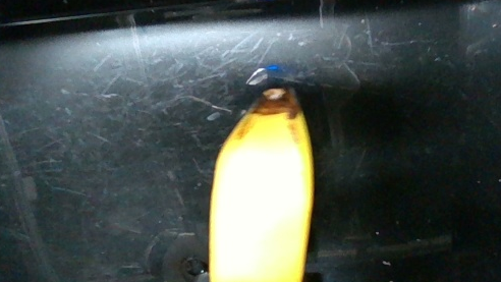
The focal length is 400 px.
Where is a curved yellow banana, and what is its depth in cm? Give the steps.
Pixel: (263, 190)
Opposite edges: (210, 234), (306, 241)
Apparent span = sqrt((306 - 210)**2 + (241 - 234)**2) = 96 px
Real span ~ 3.3 cm
Depth = focal length * real span / apparent span = 400 * 3.3 / 96 = 13.8 cm
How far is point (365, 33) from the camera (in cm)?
15.0
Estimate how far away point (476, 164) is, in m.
0.163
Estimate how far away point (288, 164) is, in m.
0.129
